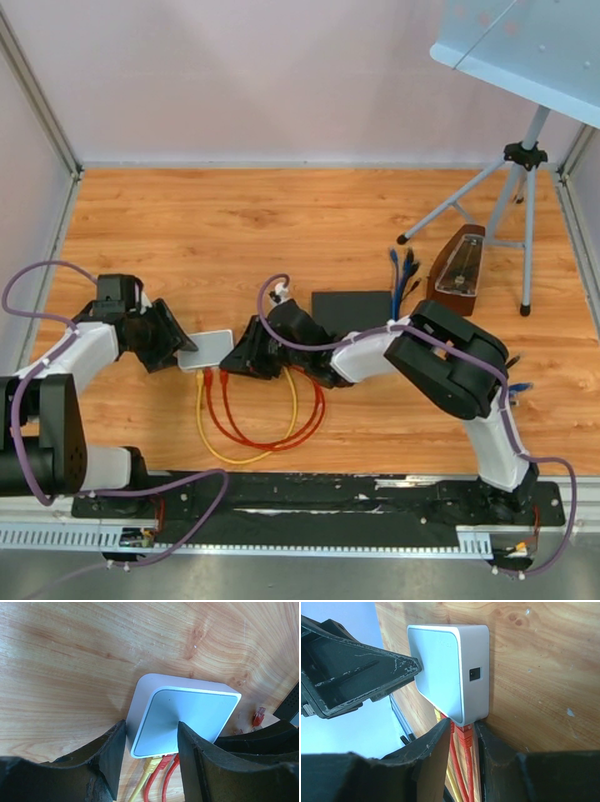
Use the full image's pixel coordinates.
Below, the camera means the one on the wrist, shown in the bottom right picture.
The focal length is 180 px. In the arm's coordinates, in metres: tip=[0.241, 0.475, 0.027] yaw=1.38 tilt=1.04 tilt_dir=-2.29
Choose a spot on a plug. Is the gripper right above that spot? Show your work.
Plug: at (464, 734)
Where the gripper would land: (463, 722)
Gap right in the image ≈ 0.006 m
Gap up in the image ≈ -0.008 m
Image right, in the arm's axes = (cos(yaw), sin(yaw)) = (cos(1.38), sin(1.38)) = (0.190, 0.982)
Image up, in the arm's axes = (-sin(yaw), cos(yaw)) = (-0.982, 0.190)
Move = gap right × image right + gap up × image up = 0.006 × (0.190, 0.982) + (-0.008) × (-0.982, 0.190) = (0.009, 0.004) m
Goal = tip + move = (0.241, 0.475) + (0.009, 0.004) = (0.250, 0.479) m
Length of the move = √(0.009² + 0.004²) = 0.010 m
Lined up (within 0.02 m)? 0.010 < 0.02, so yes
